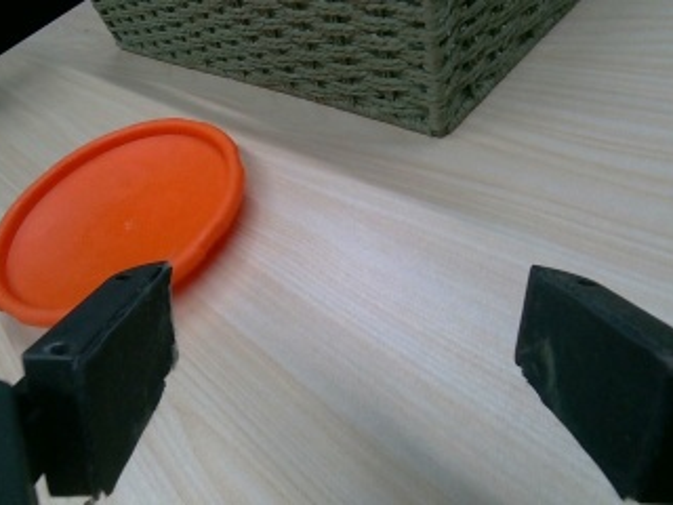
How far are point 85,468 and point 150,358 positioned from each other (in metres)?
0.022

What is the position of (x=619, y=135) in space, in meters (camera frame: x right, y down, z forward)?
(0.121, -0.050, 0.206)

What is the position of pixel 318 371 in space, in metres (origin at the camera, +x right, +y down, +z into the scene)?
(-0.007, 0.045, 0.172)

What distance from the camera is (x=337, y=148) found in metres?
0.252

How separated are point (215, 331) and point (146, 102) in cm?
24.3

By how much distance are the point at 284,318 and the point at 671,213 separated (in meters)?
0.151

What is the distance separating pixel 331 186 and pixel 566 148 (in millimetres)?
108

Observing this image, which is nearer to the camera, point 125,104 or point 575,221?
point 575,221

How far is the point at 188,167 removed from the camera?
0.855 ft

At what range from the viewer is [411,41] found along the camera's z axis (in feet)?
0.675

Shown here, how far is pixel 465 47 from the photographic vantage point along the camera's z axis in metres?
0.219

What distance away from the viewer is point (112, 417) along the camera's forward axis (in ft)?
0.224

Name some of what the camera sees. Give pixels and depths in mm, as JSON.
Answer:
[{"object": "dish", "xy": [116, 215], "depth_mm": 256}]

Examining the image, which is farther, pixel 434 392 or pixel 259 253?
pixel 259 253

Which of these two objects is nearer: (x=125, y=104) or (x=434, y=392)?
(x=434, y=392)

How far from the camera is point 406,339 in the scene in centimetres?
17.2

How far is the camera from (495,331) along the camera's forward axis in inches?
6.50

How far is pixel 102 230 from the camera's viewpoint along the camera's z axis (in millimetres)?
250
